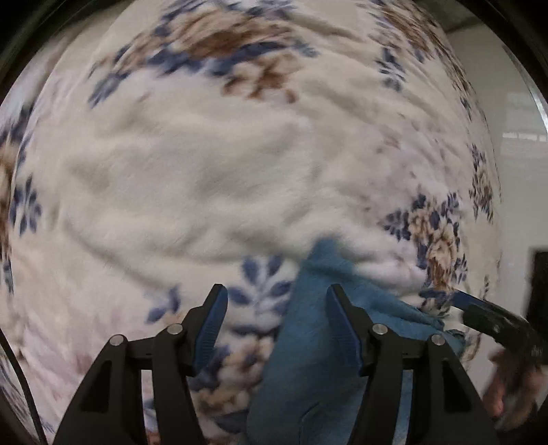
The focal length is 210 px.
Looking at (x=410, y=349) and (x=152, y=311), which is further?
(x=152, y=311)

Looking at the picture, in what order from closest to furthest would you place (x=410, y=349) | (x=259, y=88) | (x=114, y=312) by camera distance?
(x=410, y=349) → (x=114, y=312) → (x=259, y=88)

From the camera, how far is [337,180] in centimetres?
17.3

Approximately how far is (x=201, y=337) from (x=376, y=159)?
0.203 meters

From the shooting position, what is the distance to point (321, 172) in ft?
0.560

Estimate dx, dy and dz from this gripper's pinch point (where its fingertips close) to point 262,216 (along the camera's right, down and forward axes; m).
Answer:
(-0.009, -0.045, 0.021)

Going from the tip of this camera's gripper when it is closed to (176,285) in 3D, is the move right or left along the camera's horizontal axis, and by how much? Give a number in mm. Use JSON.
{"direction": "left", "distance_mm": 69}

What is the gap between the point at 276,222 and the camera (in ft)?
0.507

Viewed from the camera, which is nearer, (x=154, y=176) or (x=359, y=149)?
(x=154, y=176)

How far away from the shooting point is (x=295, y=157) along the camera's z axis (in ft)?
0.543

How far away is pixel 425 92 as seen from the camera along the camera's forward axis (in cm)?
20.7

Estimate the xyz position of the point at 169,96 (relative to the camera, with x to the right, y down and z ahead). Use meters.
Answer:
(-0.086, -0.110, 0.130)

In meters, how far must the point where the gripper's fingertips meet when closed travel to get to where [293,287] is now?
0.028

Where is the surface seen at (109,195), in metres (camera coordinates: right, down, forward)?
(-0.122, -0.026, 0.117)

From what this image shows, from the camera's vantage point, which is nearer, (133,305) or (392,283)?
(133,305)

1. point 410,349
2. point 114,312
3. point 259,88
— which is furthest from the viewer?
point 259,88

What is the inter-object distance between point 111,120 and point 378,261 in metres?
0.264

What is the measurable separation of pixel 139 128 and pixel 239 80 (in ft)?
0.312

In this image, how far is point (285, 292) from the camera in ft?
0.495

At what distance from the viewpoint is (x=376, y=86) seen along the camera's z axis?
0.590 ft

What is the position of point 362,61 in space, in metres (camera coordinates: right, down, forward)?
(0.106, -0.205, 0.176)

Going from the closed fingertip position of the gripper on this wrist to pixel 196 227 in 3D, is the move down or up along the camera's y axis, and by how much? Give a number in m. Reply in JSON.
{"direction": "up", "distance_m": 0.037}

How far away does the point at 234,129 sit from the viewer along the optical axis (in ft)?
0.490

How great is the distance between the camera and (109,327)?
0.372 ft

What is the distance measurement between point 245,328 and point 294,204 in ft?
0.331

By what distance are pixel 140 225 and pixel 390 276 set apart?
216mm

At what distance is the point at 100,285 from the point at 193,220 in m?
0.095
